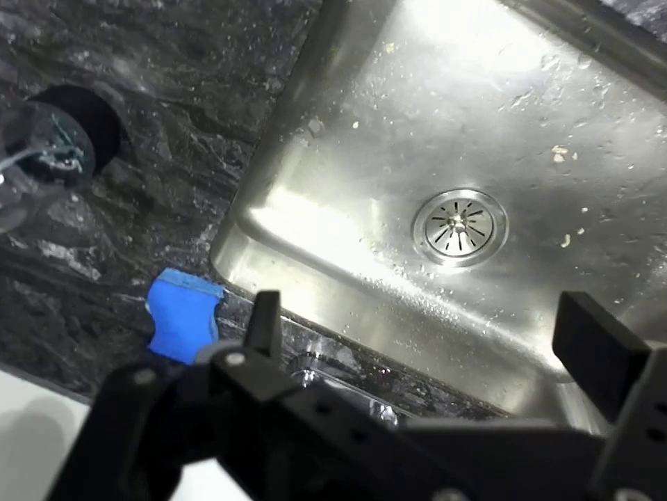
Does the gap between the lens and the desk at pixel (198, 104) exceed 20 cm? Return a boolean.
true
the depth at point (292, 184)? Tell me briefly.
Along the camera's viewing axis, point (292, 184) is 62.3 cm out.
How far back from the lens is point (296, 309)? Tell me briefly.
The photo places point (296, 309) at a depth of 58.1 cm.
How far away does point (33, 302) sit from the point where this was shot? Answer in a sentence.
Relative to the camera, point (33, 302) sits at a depth of 55.8 cm.
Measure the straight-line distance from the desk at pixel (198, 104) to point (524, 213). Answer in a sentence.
Point (524, 213) lies at a distance from the desk at pixel (198, 104) of about 40.8 cm.
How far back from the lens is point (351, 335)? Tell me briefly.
The camera depth at point (351, 335) is 59.3 cm.
